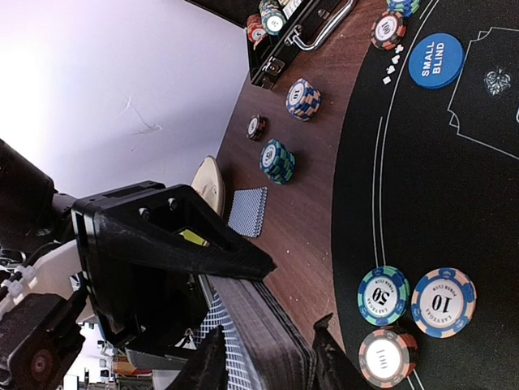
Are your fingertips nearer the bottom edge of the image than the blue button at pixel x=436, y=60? yes
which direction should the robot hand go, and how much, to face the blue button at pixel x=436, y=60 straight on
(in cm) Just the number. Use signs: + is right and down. [12.5, -11.2]
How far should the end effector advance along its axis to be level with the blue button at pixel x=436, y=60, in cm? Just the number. 12.2
